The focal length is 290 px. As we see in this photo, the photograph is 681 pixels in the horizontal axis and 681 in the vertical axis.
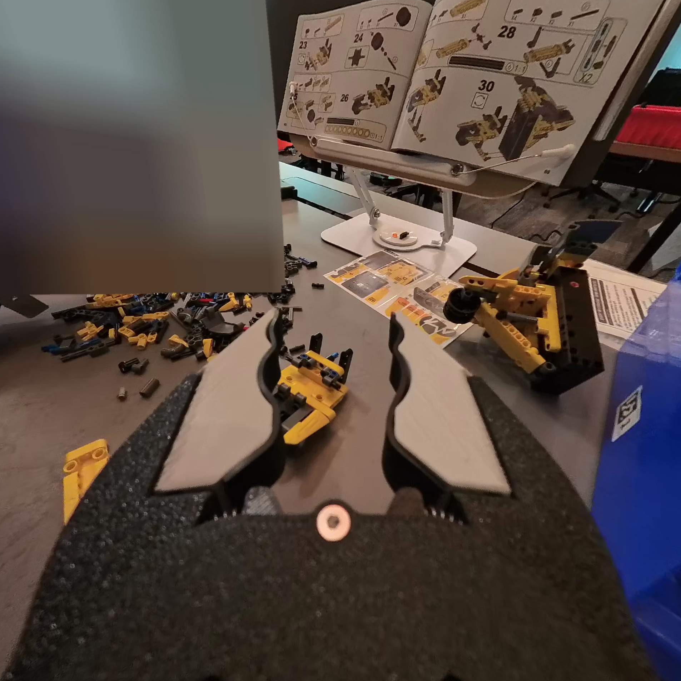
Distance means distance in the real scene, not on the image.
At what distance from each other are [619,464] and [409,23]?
0.428 meters

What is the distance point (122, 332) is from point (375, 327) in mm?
262

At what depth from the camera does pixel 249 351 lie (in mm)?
103

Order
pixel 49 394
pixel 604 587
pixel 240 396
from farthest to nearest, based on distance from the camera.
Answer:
pixel 49 394 > pixel 240 396 > pixel 604 587

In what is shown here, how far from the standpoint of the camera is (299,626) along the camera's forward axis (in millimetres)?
41

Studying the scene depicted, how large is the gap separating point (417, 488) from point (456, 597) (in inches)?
1.07

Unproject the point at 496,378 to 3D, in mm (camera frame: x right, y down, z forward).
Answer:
(150, 37, 277)

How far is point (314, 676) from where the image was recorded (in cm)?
3.7

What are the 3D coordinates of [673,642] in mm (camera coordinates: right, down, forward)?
(130, 118, 112)

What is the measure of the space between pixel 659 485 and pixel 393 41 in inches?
16.68

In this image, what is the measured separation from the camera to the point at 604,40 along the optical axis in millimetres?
224

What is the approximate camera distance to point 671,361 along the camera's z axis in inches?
7.25

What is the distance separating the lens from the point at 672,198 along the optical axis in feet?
9.498

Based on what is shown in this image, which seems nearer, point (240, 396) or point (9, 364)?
point (240, 396)

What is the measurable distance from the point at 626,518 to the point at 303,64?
21.17 inches

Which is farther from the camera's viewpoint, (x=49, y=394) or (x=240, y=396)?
(x=49, y=394)

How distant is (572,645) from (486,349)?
29.5cm

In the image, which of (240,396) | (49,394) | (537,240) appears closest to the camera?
(240,396)

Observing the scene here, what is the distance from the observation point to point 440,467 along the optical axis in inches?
2.58

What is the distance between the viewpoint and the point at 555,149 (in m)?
0.250

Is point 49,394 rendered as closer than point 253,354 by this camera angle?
No

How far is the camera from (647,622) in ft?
0.382

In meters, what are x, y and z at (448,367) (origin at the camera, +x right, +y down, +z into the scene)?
(0.036, 0.009, 0.096)
